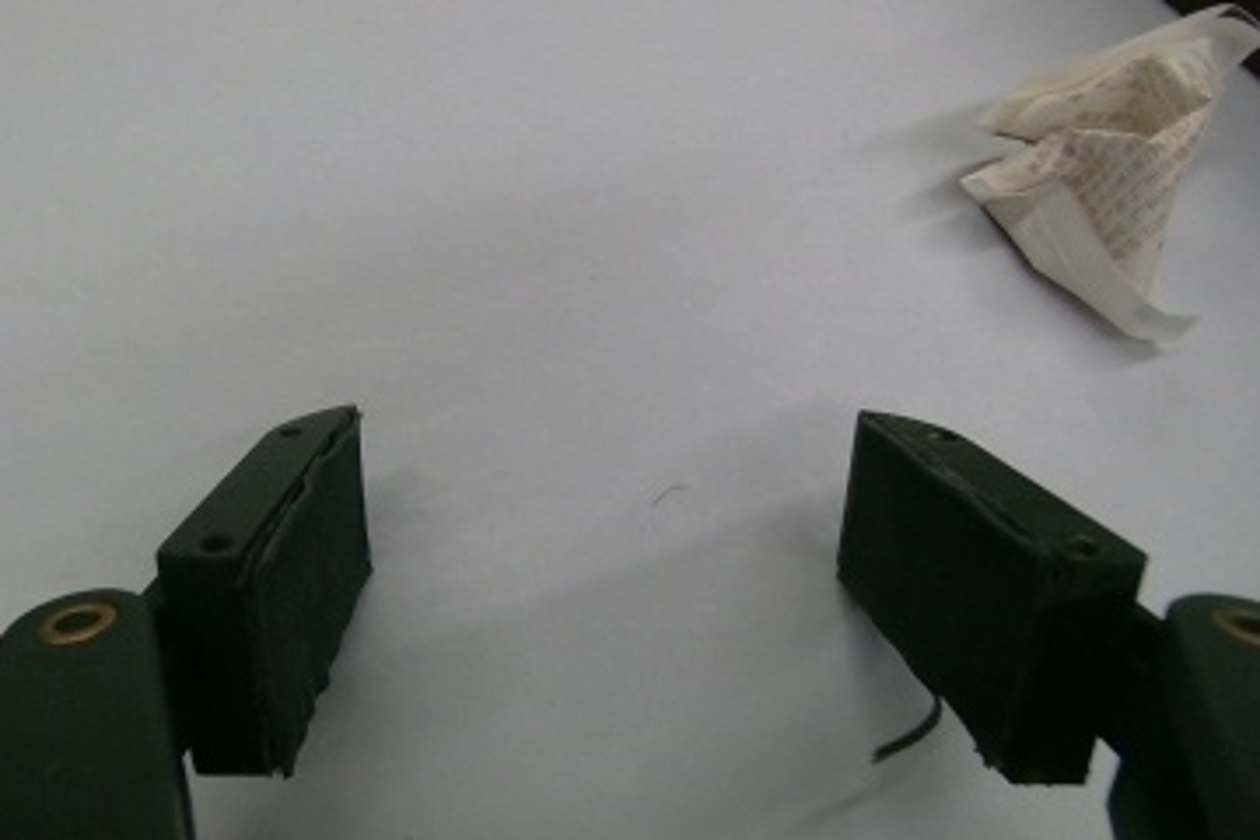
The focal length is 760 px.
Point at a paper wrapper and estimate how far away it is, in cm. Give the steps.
Pixel: (1114, 113)
Endpoints: (982, 116), (1180, 172)
Size in the image = √((1180 − 982)² + (172 − 116)²) = 206 px
True size ≈ 3.0 cm
Depth = focal length × true size ÷ size in the image = 760 × 3.0 ÷ 206 = 11.1 cm
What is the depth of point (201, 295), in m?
0.124
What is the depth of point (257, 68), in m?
0.145
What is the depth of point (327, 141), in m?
0.138
